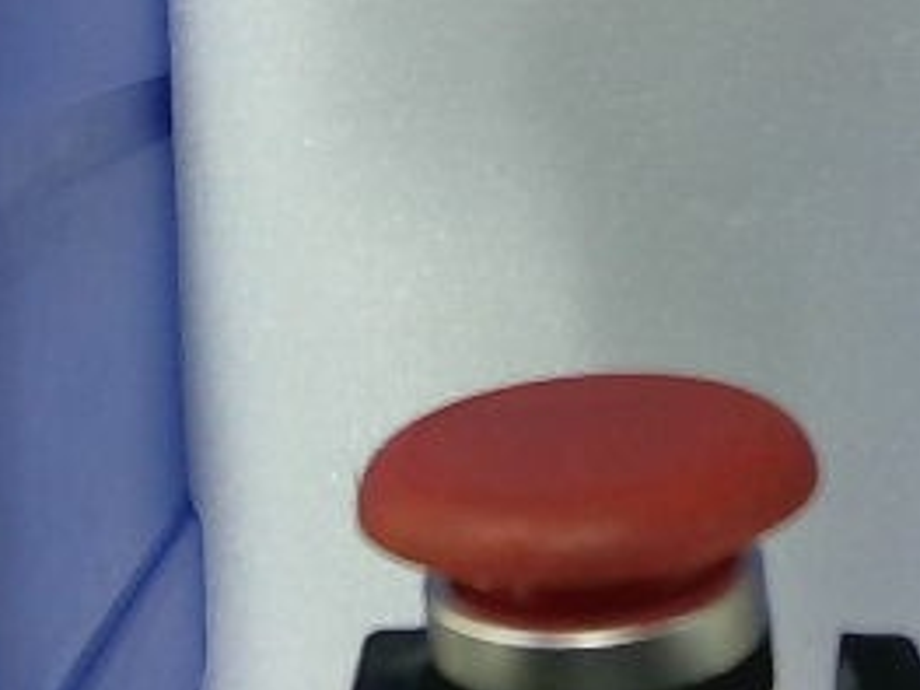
Subtracting the camera distance of the red button near (578, 495) from that of the white foam, is the result negative or positive?

positive

If the camera faces along -z, as in OpenGL, which would have the larger z coordinate, the red button near (578, 495) or the white foam?

the red button

